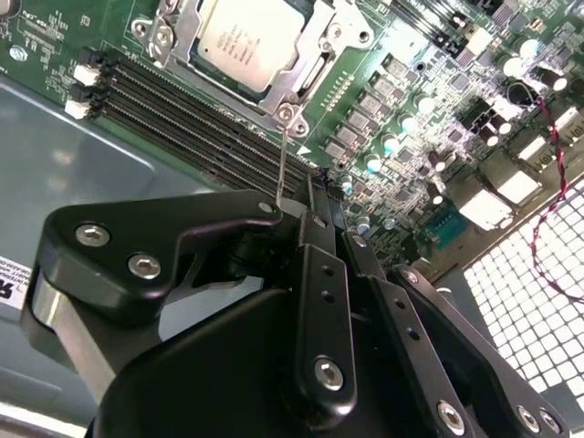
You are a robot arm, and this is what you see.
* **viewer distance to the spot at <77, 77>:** 175 millimeters
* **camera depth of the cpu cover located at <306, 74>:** 179 millimeters
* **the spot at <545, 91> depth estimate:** 179 millimeters
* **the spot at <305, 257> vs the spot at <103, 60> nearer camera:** the spot at <305, 257>
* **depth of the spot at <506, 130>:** 182 millimeters
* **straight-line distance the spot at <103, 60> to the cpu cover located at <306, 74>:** 99 millimeters
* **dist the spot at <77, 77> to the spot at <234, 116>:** 79 millimeters
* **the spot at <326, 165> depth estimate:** 213 millimeters
